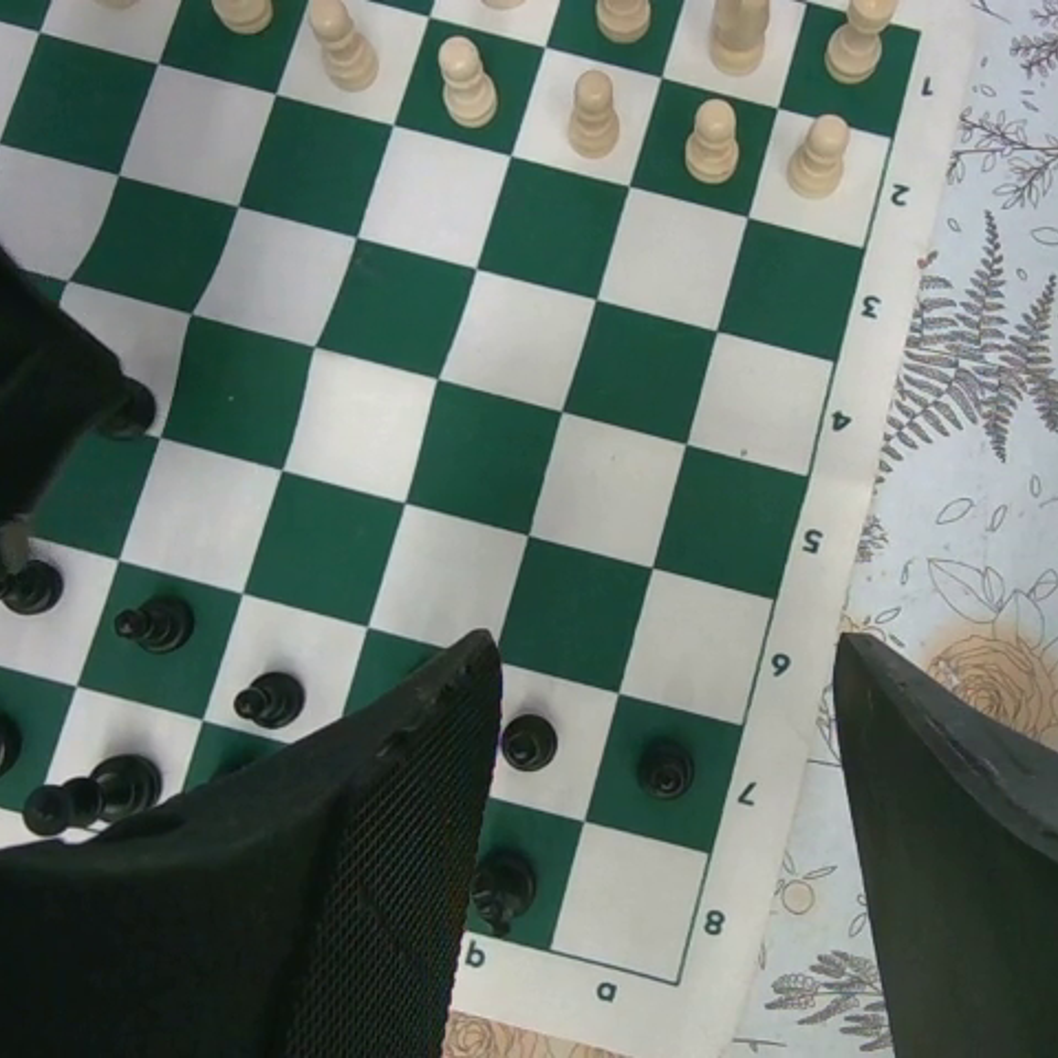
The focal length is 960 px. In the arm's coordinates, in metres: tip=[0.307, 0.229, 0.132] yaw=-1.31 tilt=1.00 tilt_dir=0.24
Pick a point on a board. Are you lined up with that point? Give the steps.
Board: pixel (512, 358)
Spot straight below the gripper: (661, 660)
Error right in the picture ≈ -0.045 m
Error up in the picture ≈ 0.089 m
Picture right, in the arm's axes = (cos(yaw), sin(yaw)) = (cos(-1.31), sin(-1.31)) = (0.258, -0.966)
Picture up, in the arm's axes = (-sin(yaw), cos(yaw)) = (0.966, 0.258)
Move = error right × picture right + error up × picture up = -0.045 × (0.258, -0.966) + 0.089 × (0.966, 0.258) = (0.074, 0.066) m
Target = tip + move = (0.307, 0.229) + (0.074, 0.066) = (0.381, 0.295) m
Length of the move = √(0.074² + 0.066²) = 0.099 m
Lined up (within 0.02 m)? 0.099 ≥ 0.02, so no
